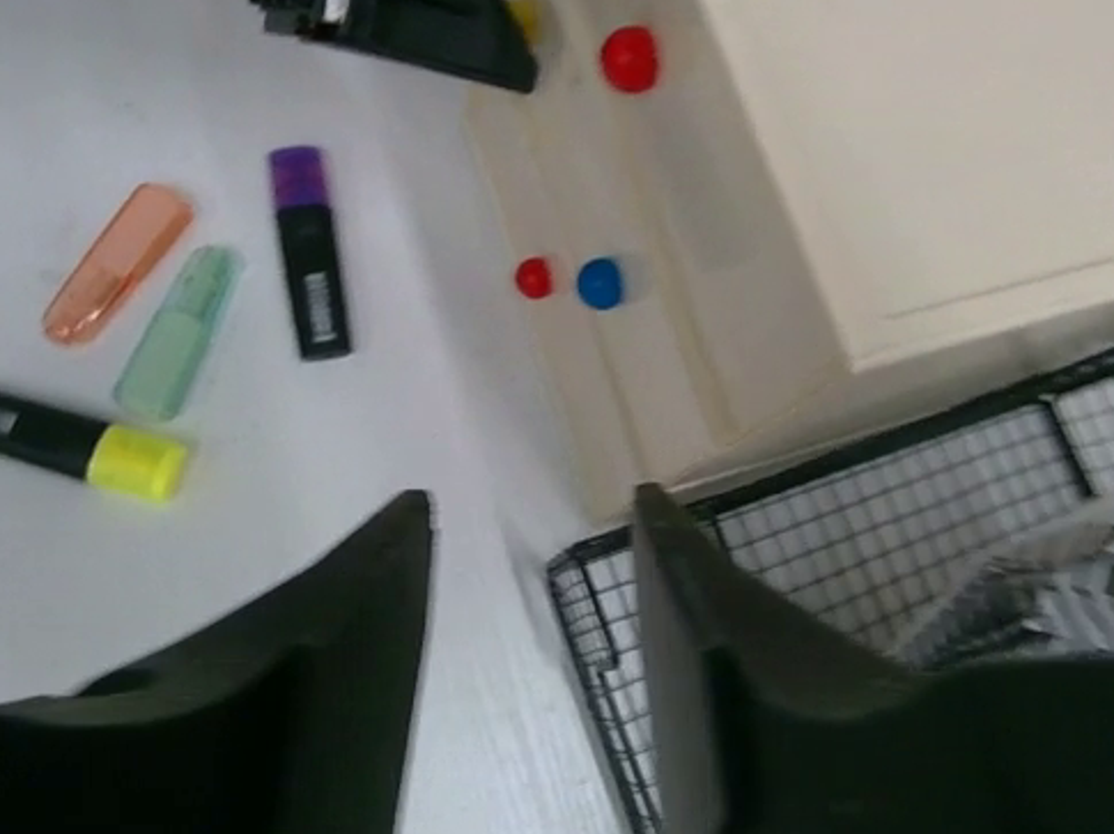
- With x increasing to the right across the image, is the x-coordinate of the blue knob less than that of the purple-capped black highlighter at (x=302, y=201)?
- No
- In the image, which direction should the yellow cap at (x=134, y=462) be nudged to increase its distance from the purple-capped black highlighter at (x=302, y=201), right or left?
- Left
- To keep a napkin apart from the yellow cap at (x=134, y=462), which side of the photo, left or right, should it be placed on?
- Right
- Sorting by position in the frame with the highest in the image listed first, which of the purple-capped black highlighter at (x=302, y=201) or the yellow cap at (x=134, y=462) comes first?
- The purple-capped black highlighter
